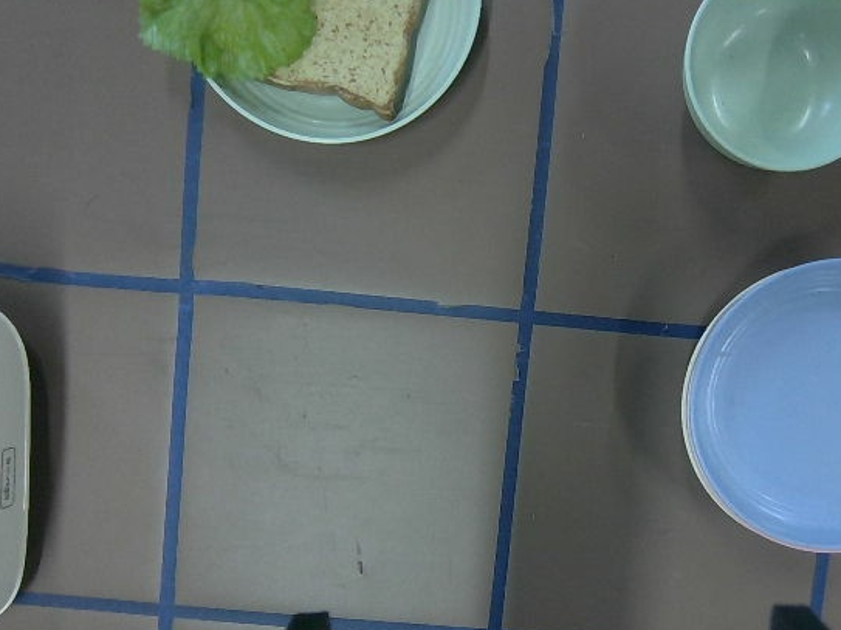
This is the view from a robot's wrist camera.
Before grasping the blue plate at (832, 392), should you move the gripper right? Answer yes or no. Yes
How much reach is still needed along the approach axis to get level with the blue plate in centimetres? Leave out the unit. 36.3
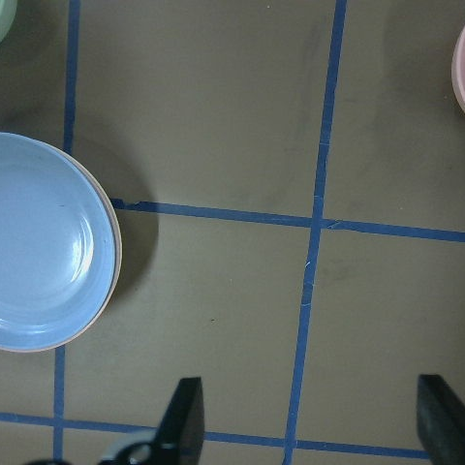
Before grasping the blue plate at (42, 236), should you move the gripper right? Answer yes or no. No
How much reach is still needed along the approach axis to get level with the blue plate in centimetres? Leave out the unit. 27.7
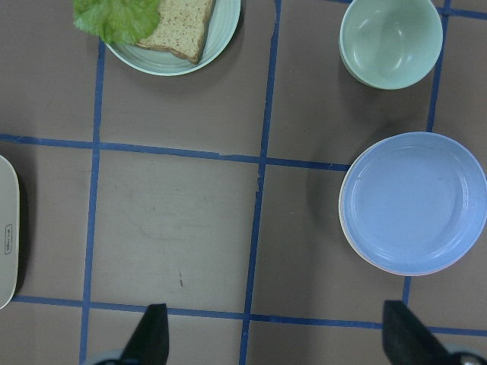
Before grasping the blue plate at (413, 201), should you move the gripper right? Answer yes or no. Yes
How much reach is still needed along the approach axis to get level with the blue plate at (413, 201) in centimetres? Leave out the unit. 36.5
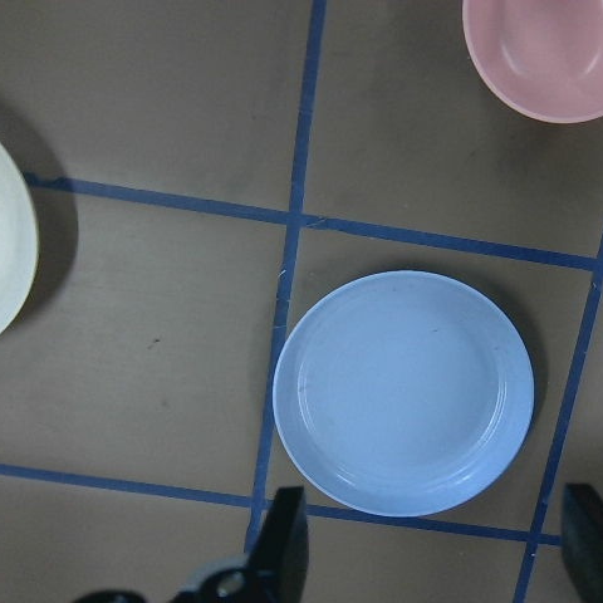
Before grasping the pink plate at (564, 62), should you move the gripper right? Answer yes or no. Yes
How much reach is still needed along the approach axis to get level with the blue plate at (402, 390) in centimetres? Leave out the unit. 29.9
